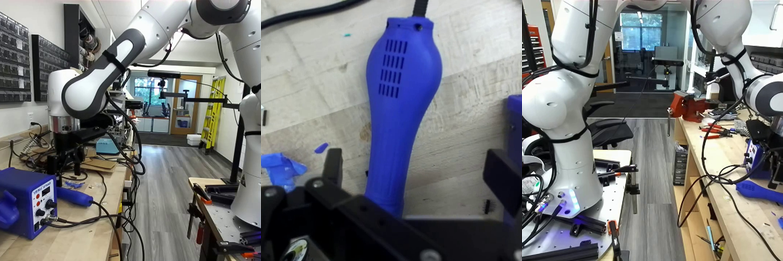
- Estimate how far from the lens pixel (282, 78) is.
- 21.3 centimetres
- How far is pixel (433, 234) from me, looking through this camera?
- 9.0 centimetres
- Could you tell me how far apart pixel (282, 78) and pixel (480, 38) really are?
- 16.3 centimetres
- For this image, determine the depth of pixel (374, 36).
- 21.1 centimetres
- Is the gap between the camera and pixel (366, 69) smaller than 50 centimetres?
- yes
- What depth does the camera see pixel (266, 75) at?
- 21.1 centimetres
